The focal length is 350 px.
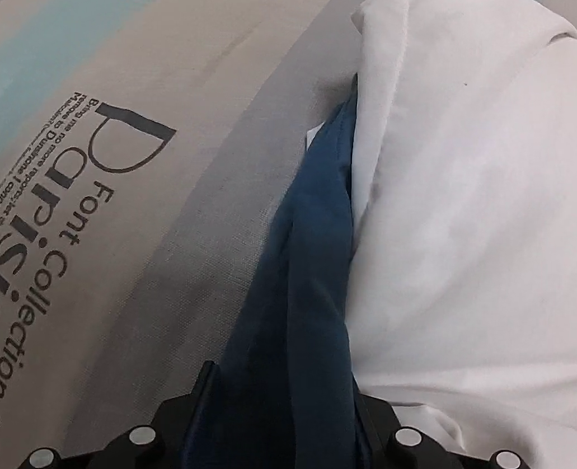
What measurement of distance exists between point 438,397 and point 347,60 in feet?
0.774

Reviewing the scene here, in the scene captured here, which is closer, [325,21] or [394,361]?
[394,361]

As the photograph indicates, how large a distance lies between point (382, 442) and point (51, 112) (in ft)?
0.905

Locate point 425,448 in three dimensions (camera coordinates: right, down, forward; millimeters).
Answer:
(32, 47, 63)

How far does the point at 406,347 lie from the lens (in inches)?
4.94

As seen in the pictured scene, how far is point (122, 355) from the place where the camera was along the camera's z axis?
14.0 cm

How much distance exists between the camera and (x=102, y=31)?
241 millimetres

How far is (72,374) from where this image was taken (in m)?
0.132

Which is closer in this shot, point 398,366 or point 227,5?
point 398,366

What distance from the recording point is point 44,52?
0.228m

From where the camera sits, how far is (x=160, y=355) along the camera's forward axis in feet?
0.465

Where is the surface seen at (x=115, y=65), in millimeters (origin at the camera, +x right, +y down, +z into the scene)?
(-131, -137, 221)

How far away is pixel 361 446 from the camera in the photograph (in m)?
0.071

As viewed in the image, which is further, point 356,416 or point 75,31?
point 75,31

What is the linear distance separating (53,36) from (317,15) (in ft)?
0.828

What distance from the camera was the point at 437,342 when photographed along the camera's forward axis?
0.127 m

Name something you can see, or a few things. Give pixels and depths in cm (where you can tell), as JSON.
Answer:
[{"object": "dark blue garment", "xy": [296, 270]}, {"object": "printed bed sheet", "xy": [56, 107], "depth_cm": 20.1}, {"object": "white pillow", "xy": [520, 236]}]

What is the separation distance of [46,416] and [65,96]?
0.219 metres
